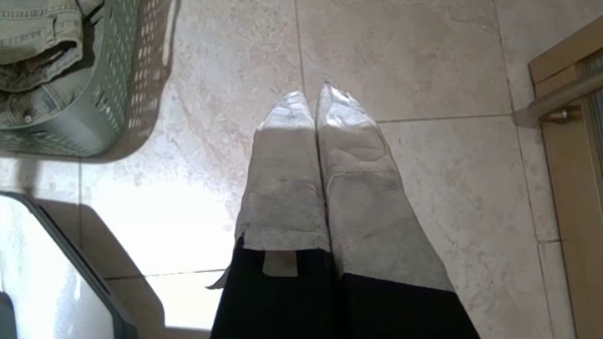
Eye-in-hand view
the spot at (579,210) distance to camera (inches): 32.1
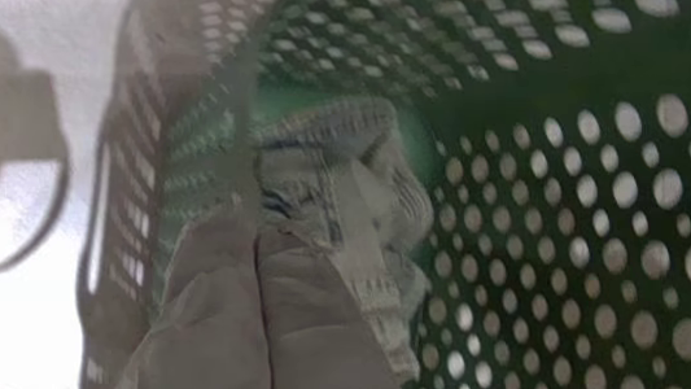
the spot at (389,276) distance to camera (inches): 24.9
